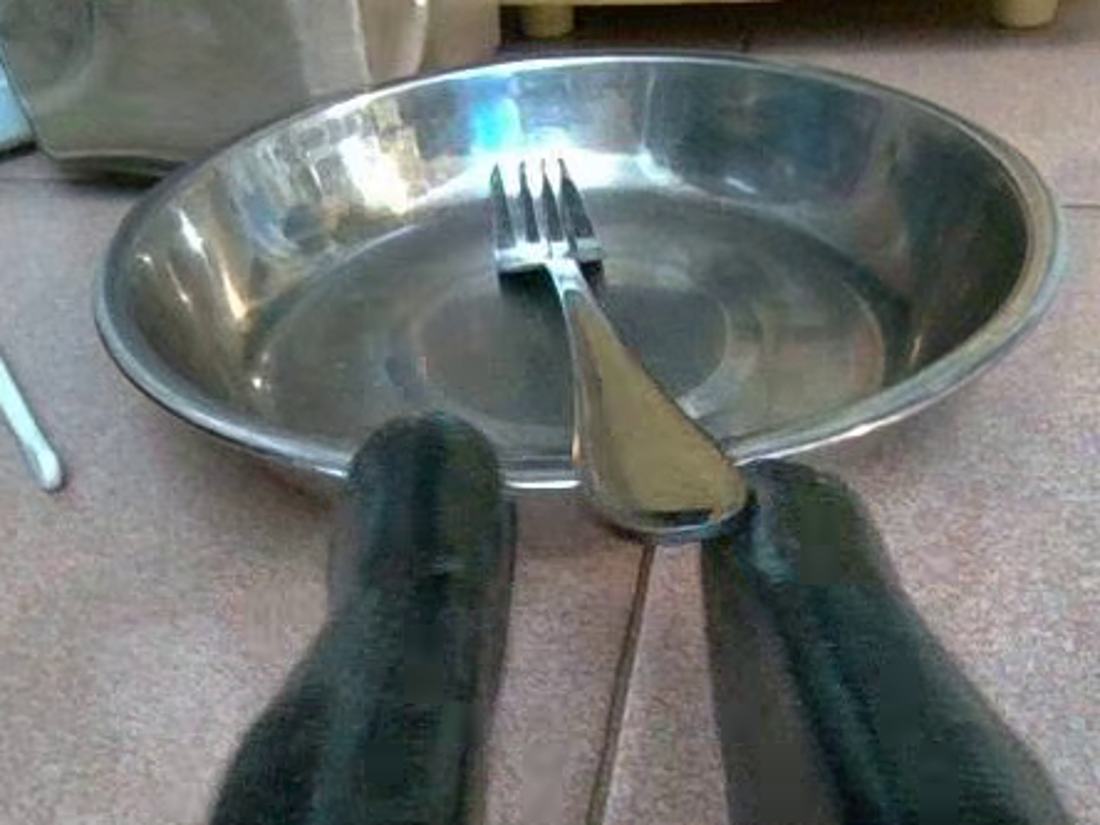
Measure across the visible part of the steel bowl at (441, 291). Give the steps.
Real span ≈ 15.2 cm
Edge pixels: (102, 343), (1049, 198)
Span in pixels = √((1049 − 102)² + (343 − 198)²) = 958 px
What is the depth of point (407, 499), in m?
0.089
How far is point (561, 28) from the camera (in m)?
0.327
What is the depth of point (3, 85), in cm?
28.1
